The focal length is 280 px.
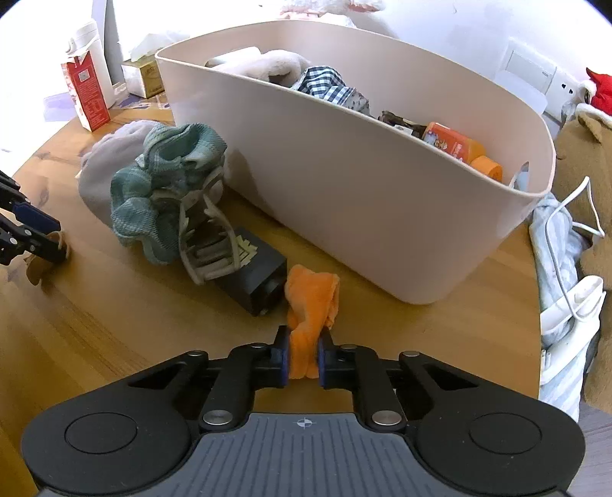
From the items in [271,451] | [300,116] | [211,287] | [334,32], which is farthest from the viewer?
[334,32]

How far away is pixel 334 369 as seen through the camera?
9.2cm

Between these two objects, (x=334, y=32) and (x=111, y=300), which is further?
(x=334, y=32)

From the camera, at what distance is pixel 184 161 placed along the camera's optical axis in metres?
0.136

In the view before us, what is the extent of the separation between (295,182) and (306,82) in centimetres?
11.3

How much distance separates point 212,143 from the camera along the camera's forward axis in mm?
142

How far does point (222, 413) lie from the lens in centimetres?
5.8

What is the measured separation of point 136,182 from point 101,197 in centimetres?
4.2

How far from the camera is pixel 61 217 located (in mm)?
218

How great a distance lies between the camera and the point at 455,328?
0.181 m

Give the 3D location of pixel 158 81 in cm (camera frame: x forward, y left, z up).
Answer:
(35.2, 24.1, 30.7)

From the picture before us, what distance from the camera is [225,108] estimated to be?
0.464 ft

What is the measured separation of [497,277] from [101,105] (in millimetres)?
546

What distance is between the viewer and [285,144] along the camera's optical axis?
135 mm

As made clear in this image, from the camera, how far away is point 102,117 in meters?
0.314

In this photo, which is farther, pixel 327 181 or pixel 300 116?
pixel 327 181

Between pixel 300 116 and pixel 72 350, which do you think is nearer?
pixel 300 116

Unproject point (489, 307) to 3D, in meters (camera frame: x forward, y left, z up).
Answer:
(0.191, -0.146, -0.031)

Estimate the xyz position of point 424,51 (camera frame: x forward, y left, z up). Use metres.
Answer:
(0.201, -0.118, 0.212)

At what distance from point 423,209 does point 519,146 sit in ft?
0.549

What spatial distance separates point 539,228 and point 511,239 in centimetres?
3.8

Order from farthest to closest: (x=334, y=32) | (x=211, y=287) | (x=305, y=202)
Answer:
(x=334, y=32) > (x=211, y=287) > (x=305, y=202)

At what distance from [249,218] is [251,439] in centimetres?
19.0
